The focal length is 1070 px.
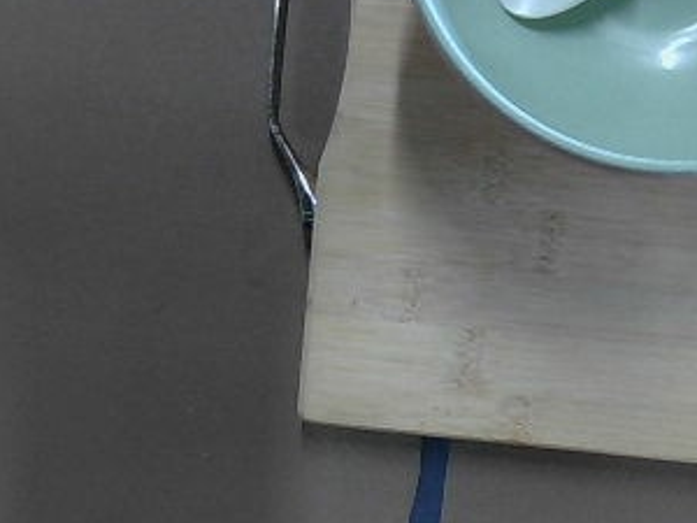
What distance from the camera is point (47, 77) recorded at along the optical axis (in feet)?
1.139

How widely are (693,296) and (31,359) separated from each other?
0.208 m

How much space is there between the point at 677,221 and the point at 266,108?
0.132 m

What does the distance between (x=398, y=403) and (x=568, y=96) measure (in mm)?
108

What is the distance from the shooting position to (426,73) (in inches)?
12.88

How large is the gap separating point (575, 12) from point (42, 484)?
219 millimetres

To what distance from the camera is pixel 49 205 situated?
0.348 metres

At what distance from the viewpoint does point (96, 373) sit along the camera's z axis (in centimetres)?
34.7

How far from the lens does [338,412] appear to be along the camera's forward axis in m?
0.332

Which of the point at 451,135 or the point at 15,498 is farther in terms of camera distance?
the point at 15,498

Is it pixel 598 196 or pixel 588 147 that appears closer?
pixel 588 147

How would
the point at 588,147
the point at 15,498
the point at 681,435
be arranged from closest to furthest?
the point at 588,147
the point at 681,435
the point at 15,498

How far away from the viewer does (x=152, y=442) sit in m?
0.346

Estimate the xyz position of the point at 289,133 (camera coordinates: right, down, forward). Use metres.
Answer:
(-0.018, -0.040, 0.341)

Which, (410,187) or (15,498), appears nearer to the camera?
(410,187)

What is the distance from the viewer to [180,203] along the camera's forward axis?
0.344 meters

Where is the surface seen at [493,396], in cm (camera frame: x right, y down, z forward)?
(4.5, 4.2, 32.8)

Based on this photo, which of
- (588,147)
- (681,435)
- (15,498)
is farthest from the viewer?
(15,498)

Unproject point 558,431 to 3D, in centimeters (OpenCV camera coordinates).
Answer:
(6.5, 5.3, 32.7)

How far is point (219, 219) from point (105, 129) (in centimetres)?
4.5

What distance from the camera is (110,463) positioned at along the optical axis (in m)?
0.347

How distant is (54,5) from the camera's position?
0.347 meters

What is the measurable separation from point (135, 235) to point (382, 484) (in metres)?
0.110
